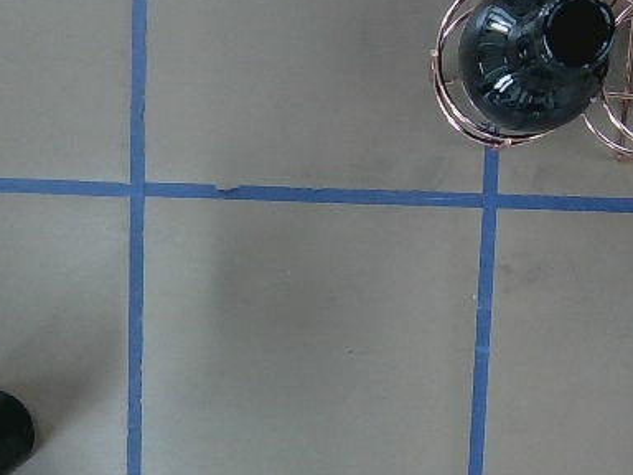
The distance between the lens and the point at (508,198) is 20 inches.
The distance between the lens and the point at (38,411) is 22 inches.
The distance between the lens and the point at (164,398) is 22 inches.
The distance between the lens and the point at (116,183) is 22 inches.
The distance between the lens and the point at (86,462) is 22 inches.
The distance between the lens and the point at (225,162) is 21 inches.
